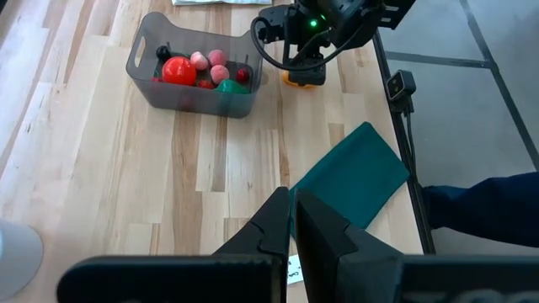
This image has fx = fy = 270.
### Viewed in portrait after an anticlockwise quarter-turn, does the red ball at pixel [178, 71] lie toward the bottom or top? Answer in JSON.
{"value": "bottom"}

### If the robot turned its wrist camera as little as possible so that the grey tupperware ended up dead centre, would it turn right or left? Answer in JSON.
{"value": "left"}

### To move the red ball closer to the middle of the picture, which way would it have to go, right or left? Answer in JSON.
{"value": "right"}

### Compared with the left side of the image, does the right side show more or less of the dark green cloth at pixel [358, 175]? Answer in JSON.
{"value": "more"}

